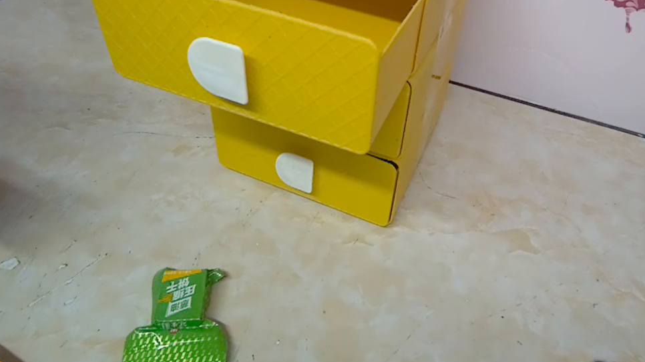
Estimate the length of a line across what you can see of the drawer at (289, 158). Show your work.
Physical size ≈ 18.3 cm
Edges: (214, 131), (394, 197)
Size in the image = √((394 - 214)² + (197 - 131)²) = 192 px
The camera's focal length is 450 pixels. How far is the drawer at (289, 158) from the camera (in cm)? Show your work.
Distance from the camera = focal length · physical size / size in the image = 450 · 18.3 / 192 = 42.9 cm
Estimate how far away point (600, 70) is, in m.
0.605
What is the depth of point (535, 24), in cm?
60.9
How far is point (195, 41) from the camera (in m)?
0.246
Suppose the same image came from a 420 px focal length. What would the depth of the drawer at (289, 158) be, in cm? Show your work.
Distance from the camera = focal length · physical size / size in the image = 420 · 18.3 / 192 = 40.0 cm
